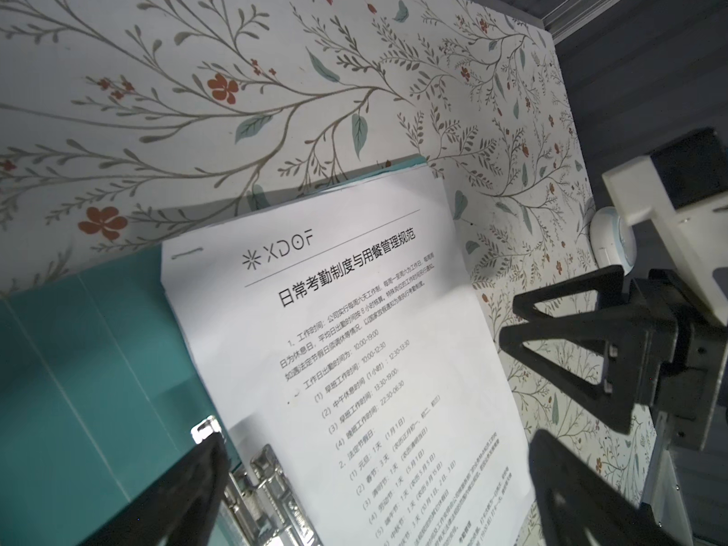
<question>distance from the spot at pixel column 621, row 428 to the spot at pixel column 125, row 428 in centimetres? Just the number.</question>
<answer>25</answer>
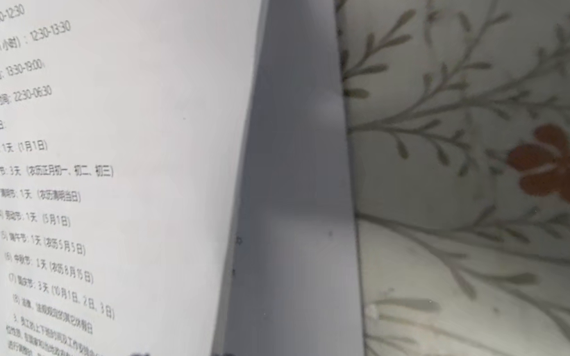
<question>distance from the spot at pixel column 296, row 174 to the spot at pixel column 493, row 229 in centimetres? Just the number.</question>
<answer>4</answer>
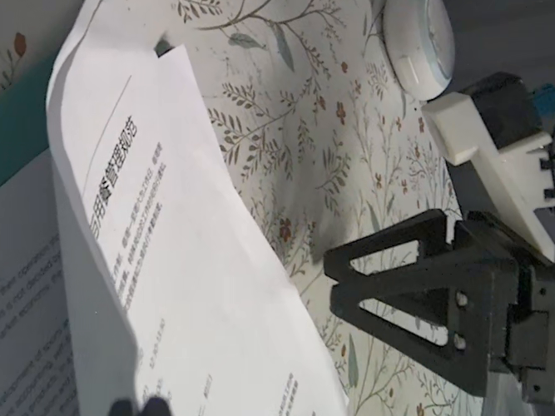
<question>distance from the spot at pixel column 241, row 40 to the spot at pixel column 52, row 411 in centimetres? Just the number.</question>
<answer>22</answer>
